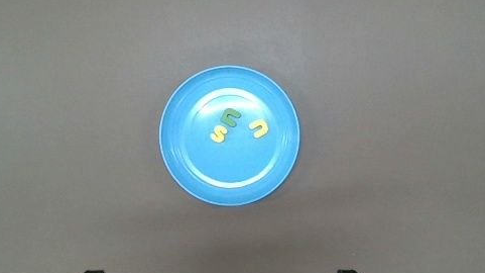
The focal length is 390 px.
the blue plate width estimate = 196 millimeters
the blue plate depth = 567 millimeters
